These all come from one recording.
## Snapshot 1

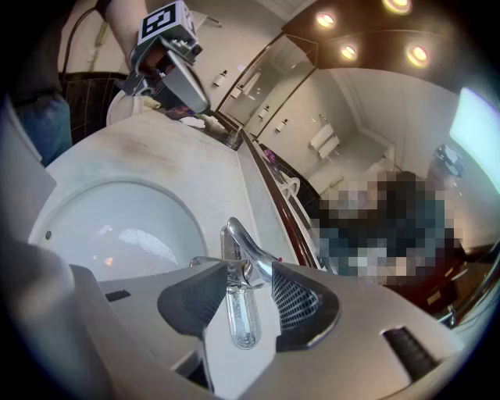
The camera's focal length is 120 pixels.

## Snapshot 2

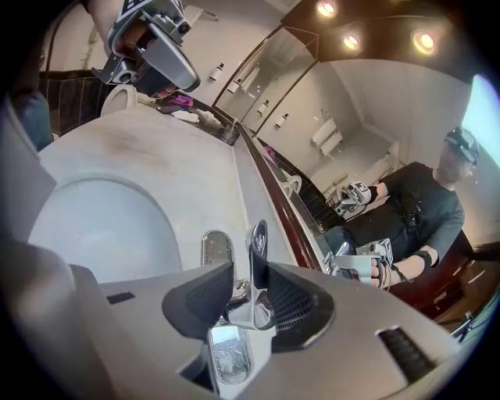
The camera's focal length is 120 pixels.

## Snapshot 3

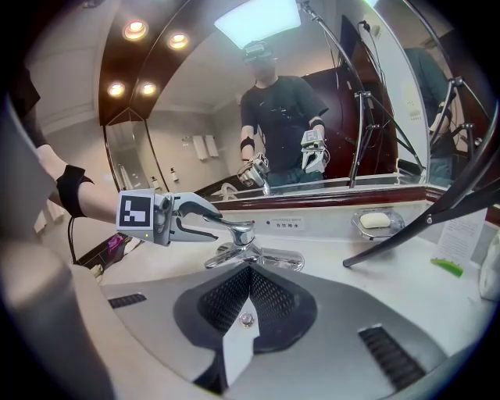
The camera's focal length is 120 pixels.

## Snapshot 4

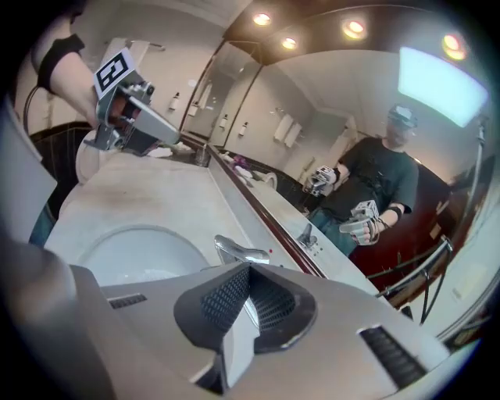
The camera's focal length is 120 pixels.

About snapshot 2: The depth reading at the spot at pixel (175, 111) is 20.1 inches.
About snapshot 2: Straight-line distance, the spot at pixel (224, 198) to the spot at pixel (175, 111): 25.3 inches.
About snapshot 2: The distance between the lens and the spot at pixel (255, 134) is 46.1 inches.
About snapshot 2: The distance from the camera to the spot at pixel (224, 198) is 13.2 inches.
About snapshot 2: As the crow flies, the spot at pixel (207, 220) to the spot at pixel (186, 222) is 1.9 inches.
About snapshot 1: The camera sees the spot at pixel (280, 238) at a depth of 11.1 inches.
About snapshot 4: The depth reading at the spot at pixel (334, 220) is 26.5 inches.
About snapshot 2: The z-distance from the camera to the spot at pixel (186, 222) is 8.6 inches.
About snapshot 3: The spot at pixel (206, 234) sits 9.1 inches from the camera.
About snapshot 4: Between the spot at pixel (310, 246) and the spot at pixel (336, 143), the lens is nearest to the spot at pixel (310, 246).
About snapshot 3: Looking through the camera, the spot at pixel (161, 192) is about 48.4 inches away.
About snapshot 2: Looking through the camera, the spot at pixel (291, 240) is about 7.5 inches away.
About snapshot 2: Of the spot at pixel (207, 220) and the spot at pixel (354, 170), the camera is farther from the spot at pixel (354, 170).
